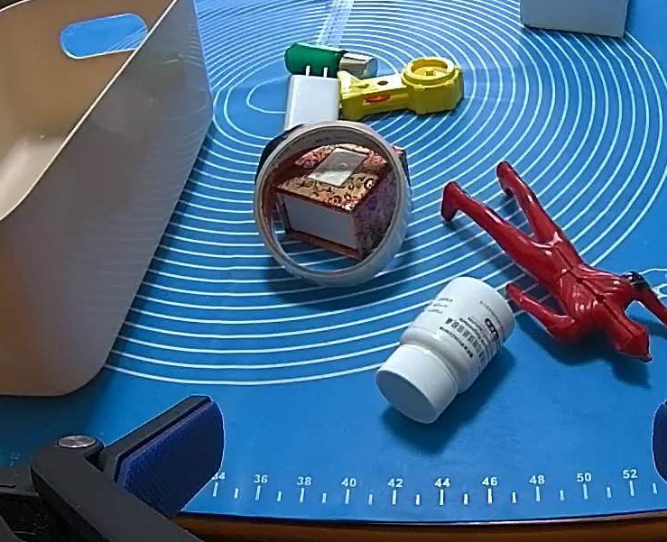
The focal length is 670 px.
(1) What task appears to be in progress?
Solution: A gripper appears to be positioned to pick up small objects from a mat, possibly to place them in the nearby bin.
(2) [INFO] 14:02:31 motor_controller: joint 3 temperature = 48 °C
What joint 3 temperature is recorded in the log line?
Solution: The recorded temperature of joint 3 is 48 °C.
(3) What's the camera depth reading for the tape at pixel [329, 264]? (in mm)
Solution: roughly 374 millimeters
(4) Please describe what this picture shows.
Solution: The picture shows a gripper above a blue mat marked with white curves and numbers, on which lie a red humanoid figure, a white bottle, a roll of tape, a small patterned box and several other small items beside a beige bin.
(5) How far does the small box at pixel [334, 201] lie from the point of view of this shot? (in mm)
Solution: roughly 354 millimeters
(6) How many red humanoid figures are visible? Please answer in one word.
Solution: One
